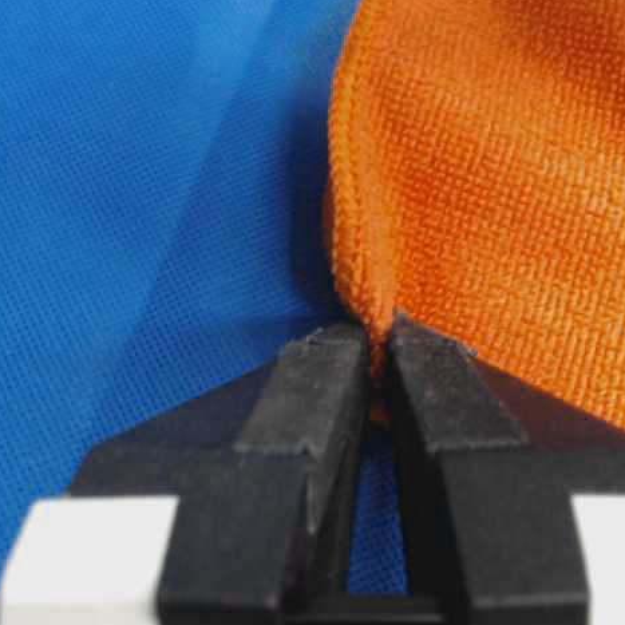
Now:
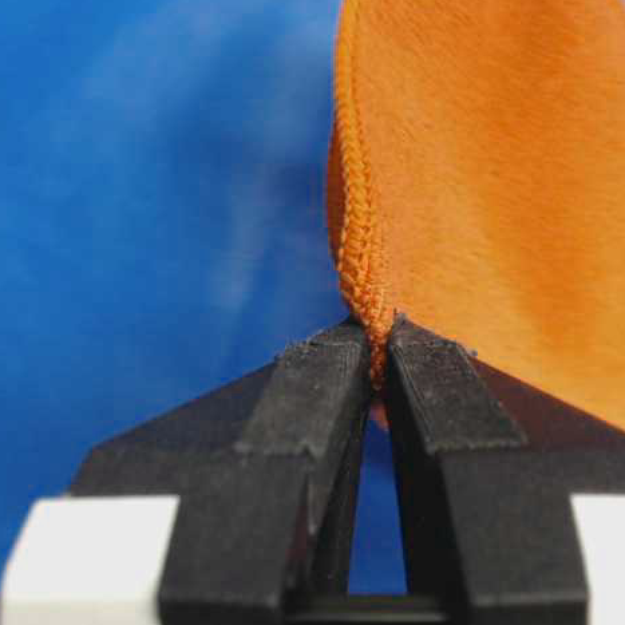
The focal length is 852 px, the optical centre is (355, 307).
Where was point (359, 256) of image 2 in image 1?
moved
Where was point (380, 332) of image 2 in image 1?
moved
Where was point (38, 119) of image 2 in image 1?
out of view
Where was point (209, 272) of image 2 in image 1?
[172, 78]
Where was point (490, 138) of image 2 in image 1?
out of view
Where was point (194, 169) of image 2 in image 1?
out of view
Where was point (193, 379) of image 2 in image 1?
[138, 231]
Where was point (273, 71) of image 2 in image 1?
out of view
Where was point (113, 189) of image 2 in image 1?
out of view
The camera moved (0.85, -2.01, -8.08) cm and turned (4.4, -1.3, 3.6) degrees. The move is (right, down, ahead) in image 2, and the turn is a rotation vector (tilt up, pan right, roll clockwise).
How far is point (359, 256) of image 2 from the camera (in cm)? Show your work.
Same point in image 1: it moved, so can't triangulate
Estimated depth ≈ 15.3 cm
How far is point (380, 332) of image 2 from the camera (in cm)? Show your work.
Same point in image 1: it moved, so can't triangulate
Estimated depth ≈ 14.6 cm
